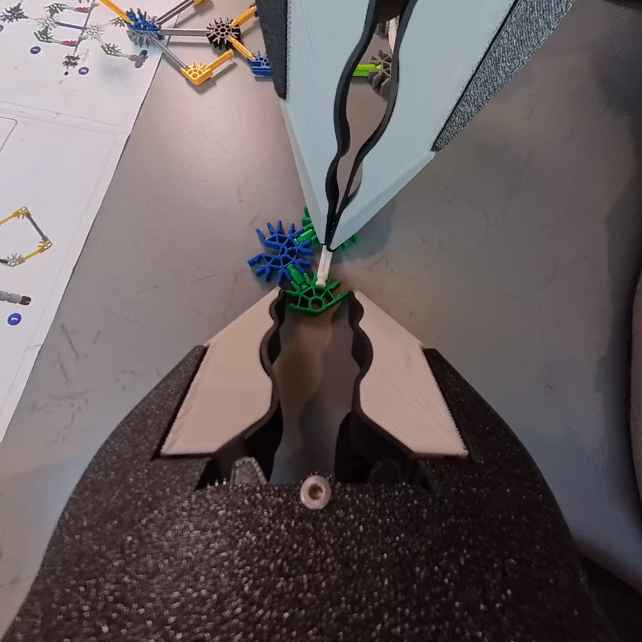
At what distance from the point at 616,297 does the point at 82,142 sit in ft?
1.115

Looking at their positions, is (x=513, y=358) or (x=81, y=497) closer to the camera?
(x=81, y=497)

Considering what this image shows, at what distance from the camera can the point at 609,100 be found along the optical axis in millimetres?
187

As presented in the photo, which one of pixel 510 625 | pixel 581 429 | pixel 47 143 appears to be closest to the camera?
pixel 510 625

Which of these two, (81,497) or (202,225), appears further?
(202,225)

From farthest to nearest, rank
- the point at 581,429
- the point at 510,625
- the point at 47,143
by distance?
the point at 47,143 → the point at 581,429 → the point at 510,625

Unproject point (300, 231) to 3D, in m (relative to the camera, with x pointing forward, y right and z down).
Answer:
(0.157, -0.012, -0.052)

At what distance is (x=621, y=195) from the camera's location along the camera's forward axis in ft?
0.567

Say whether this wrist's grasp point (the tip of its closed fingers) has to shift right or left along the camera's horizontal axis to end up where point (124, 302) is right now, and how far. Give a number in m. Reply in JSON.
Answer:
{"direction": "left", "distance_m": 0.110}

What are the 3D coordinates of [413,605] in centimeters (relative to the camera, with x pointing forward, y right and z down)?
(3.9, 1.3, 4.1)

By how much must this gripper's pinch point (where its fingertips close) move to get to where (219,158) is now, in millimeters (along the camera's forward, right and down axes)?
(19, -64, -89)

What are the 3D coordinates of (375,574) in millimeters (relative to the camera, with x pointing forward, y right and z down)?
(42, 9, 40)

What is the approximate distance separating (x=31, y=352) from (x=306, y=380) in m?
0.148

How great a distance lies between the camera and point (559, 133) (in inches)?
7.13

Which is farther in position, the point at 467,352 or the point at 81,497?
the point at 467,352

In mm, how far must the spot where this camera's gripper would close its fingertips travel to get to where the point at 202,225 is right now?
84

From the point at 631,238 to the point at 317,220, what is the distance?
19.7 centimetres

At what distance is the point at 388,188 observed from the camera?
0.113 metres

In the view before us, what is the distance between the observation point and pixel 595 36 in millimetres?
198

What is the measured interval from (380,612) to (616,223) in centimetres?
24.2

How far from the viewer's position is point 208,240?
0.160 metres

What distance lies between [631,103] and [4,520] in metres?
0.444

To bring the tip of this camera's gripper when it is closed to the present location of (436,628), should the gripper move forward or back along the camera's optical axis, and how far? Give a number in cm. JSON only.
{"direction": "back", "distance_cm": 11.5}

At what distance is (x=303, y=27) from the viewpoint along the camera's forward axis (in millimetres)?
84

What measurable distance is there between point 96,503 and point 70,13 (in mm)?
316

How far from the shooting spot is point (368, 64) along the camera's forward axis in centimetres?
18.7

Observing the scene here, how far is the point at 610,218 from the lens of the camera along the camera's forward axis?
0.169 metres
